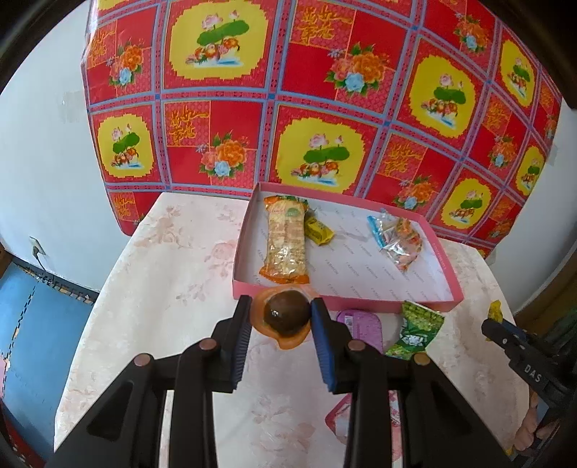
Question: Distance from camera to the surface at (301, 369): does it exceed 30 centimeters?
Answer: No

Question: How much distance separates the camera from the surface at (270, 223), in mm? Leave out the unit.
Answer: 238

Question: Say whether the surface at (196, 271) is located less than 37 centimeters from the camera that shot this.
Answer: Yes

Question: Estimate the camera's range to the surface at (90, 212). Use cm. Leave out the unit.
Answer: 34.4

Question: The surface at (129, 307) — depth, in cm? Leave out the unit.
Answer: 17.2

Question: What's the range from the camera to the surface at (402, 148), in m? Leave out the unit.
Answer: 0.247

